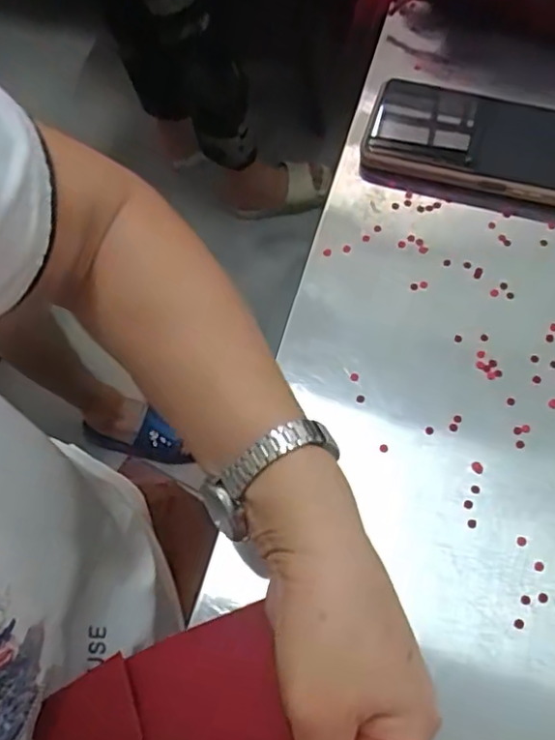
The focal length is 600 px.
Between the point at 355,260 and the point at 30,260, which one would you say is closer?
the point at 30,260

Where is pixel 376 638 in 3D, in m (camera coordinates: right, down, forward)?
(0.037, 0.099, 0.207)

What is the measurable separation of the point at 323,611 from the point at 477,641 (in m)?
0.120

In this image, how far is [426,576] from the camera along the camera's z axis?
11.61 inches

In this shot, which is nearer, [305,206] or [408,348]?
[408,348]

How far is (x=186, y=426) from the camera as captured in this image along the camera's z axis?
279mm

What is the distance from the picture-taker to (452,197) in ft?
1.386

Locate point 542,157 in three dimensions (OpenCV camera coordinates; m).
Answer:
(0.218, -0.168, 0.503)

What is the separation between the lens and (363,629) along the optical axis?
20.7cm

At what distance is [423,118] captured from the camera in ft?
1.690

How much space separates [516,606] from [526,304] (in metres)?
0.186

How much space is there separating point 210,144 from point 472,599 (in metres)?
1.130

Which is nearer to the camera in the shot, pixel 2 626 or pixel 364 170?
pixel 2 626

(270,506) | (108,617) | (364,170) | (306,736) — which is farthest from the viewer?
(364,170)

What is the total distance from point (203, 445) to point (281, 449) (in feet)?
0.157

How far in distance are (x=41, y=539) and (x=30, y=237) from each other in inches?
5.24

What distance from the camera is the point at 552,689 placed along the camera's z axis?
26.6 centimetres

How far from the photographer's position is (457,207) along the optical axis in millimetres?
418

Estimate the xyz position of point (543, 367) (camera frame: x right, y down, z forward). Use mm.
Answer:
(160, 0, 351)

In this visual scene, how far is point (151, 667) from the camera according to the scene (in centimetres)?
27.3

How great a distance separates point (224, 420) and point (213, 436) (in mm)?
12

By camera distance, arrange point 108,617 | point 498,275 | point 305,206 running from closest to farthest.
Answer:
point 108,617 < point 498,275 < point 305,206

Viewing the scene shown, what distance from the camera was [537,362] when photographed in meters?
0.354
